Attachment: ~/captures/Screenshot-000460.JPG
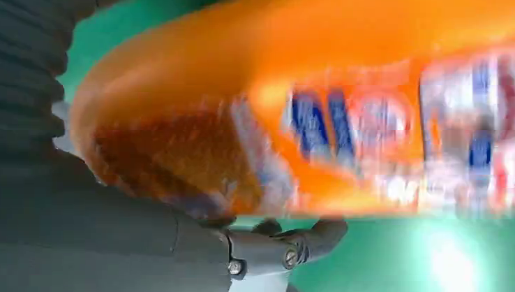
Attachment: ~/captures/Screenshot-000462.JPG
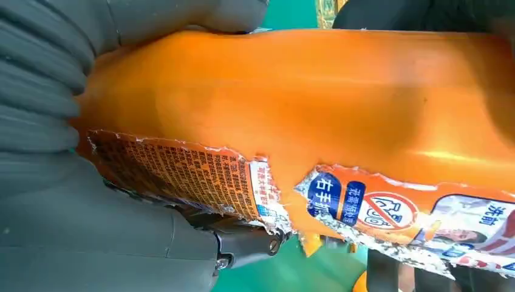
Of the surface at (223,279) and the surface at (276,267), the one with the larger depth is the surface at (276,267).
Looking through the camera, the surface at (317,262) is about 0.472 m away.
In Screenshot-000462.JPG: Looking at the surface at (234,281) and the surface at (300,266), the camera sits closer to the surface at (234,281).
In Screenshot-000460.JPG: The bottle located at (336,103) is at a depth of 0.080 m.
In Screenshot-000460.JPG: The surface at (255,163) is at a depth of 0.101 m.
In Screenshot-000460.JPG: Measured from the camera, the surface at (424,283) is 0.261 m away.
